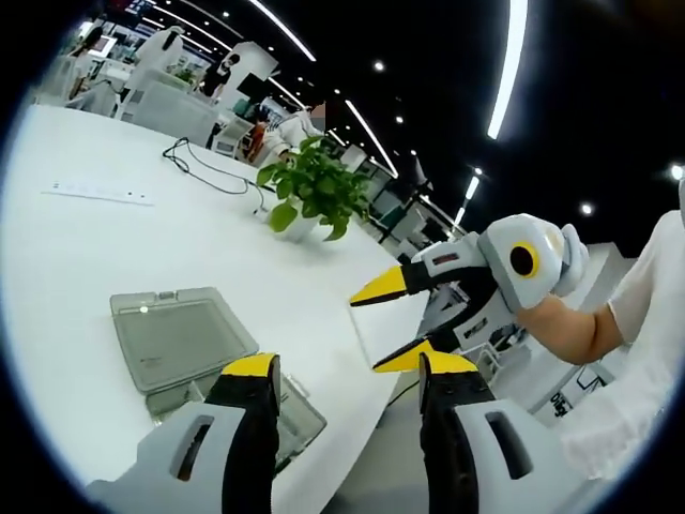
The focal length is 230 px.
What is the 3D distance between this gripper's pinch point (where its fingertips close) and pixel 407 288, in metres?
0.08

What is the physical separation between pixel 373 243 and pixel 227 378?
1643 millimetres

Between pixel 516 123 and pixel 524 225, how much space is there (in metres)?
3.29

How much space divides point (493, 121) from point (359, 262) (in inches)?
97.01

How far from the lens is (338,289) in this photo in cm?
63.6

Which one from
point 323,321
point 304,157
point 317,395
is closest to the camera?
point 317,395

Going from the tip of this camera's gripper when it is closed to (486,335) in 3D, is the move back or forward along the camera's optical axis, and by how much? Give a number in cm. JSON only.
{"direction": "forward", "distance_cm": 3.7}

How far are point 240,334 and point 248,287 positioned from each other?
0.14 m

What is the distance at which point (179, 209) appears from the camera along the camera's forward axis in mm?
389

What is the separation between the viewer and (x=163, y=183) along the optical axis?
400 mm

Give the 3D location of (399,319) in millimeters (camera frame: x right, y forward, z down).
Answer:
(184, 761, 224)

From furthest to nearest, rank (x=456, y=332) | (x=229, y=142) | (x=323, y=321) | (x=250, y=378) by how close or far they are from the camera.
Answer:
(x=229, y=142), (x=323, y=321), (x=456, y=332), (x=250, y=378)

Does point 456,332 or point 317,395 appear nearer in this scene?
point 456,332

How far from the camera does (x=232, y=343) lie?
236 mm

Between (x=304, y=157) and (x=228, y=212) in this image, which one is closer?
(x=228, y=212)

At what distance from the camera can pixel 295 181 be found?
0.59m

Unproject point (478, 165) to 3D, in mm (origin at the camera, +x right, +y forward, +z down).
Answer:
(2442, 3443, -1685)

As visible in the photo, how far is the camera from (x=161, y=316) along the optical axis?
0.18m

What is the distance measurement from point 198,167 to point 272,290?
0.57m

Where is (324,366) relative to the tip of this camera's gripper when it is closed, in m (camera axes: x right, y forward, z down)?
(-0.042, 0.233, 0.128)

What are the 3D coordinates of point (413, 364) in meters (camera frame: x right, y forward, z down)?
(0.048, 0.147, 0.079)

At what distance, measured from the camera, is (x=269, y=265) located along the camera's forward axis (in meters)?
0.49

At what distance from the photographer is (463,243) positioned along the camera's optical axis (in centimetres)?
18.5

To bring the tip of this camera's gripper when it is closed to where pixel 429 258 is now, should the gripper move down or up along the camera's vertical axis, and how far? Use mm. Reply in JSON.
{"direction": "up", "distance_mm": 56}

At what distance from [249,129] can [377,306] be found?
2873 millimetres

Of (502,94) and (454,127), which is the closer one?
(502,94)

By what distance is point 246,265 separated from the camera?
43.2 cm
